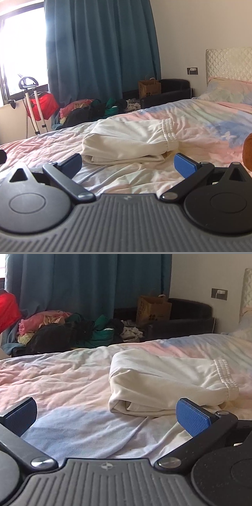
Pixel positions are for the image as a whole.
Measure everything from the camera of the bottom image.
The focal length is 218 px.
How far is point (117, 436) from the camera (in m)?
0.428
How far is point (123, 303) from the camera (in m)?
2.027
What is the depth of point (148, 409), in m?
0.518
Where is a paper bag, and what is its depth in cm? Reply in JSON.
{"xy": [152, 307], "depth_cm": 183.3}
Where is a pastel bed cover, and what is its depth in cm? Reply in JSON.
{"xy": [18, 386], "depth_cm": 61.3}
